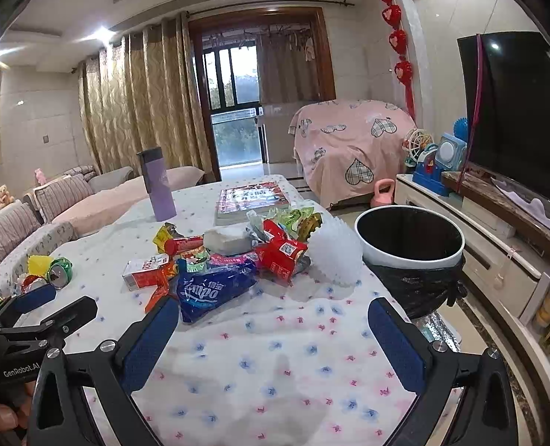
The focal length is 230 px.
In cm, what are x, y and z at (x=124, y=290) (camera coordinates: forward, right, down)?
(30.1, -24.6, 10.8)

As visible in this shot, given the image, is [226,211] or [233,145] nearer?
[226,211]

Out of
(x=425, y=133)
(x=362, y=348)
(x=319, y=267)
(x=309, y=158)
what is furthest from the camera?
(x=309, y=158)

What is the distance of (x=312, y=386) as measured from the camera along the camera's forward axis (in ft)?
0.53

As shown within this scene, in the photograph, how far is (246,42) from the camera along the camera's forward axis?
2600 mm

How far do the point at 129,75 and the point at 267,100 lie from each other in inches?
84.19

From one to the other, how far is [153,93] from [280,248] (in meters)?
2.50

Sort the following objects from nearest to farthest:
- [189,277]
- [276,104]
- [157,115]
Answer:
[189,277], [157,115], [276,104]

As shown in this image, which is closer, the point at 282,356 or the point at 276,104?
the point at 282,356

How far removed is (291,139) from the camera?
3487 millimetres

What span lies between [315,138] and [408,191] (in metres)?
0.87

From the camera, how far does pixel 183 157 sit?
2207 mm

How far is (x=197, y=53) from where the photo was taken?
1.90 meters

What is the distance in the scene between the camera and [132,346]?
0.06 m

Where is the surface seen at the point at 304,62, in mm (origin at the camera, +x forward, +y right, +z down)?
(2885, 471, -2508)

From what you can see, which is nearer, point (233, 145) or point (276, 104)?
point (276, 104)

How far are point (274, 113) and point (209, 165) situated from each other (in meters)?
1.68

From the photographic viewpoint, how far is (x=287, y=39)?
2381 millimetres

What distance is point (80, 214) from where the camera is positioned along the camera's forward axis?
4.355 ft

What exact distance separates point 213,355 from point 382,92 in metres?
2.47

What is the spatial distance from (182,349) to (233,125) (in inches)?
150.39

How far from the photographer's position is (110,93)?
5.804 ft

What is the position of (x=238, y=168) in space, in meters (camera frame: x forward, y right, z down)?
(3.679, -0.595, -0.911)
